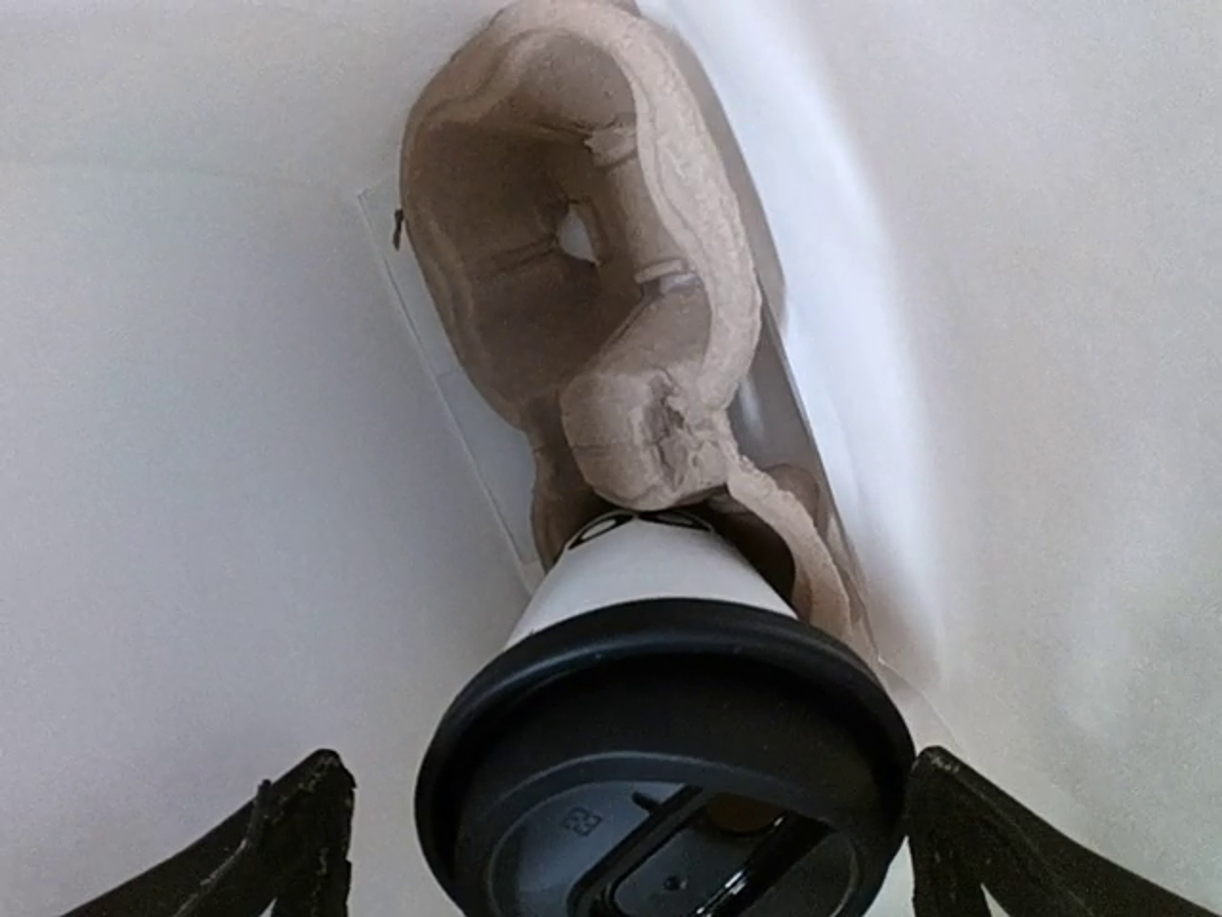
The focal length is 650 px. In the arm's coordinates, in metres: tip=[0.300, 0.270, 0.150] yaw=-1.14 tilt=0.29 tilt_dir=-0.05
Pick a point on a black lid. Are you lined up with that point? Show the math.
Black lid: at (663, 755)
Spot straight below the gripper: (631, 801)
Offset right in the image ~ 0.004 m
Offset up in the image ~ 0.015 m
Image right, in the arm's axes = (cos(yaw), sin(yaw)) = (cos(-1.14), sin(-1.14)) = (0.418, -0.909)
Image up, in the arm's axes = (-sin(yaw), cos(yaw)) = (0.909, 0.418)
Move = offset right * image right + offset up * image up = 0.004 * (0.418, -0.909) + 0.015 * (0.909, 0.418) = (0.015, 0.003) m
Target = tip + move = (0.300, 0.270) + (0.015, 0.003) = (0.315, 0.273) m
Length of the move = sqrt(0.015**2 + 0.003**2) = 0.015 m
Lined up (within 0.02 m)? 0.015 < 0.02, so yes
